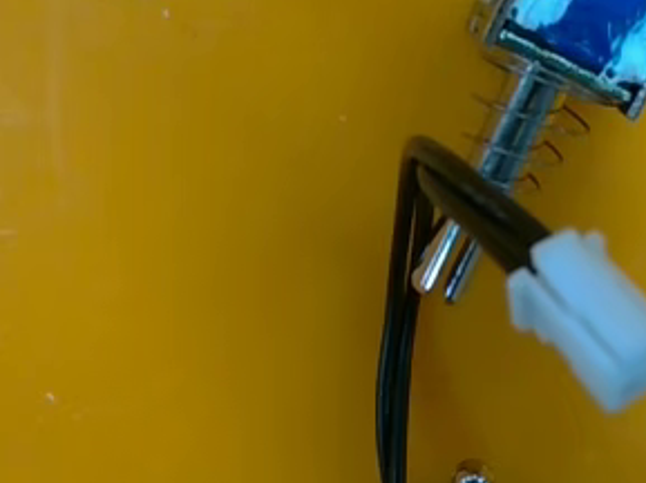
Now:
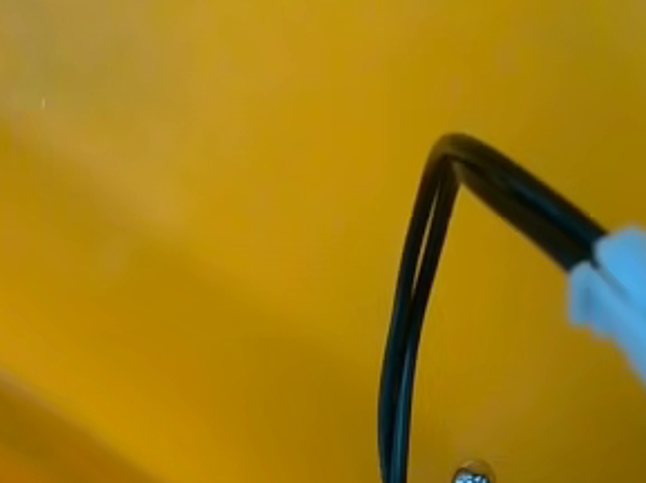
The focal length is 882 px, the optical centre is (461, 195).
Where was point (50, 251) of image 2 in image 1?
out of view
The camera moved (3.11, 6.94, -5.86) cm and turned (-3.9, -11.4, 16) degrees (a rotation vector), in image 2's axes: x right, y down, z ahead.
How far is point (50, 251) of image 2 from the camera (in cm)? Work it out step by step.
Same point in image 1: out of view, so can't triangulate
Estimated depth ≈ 18.4 cm
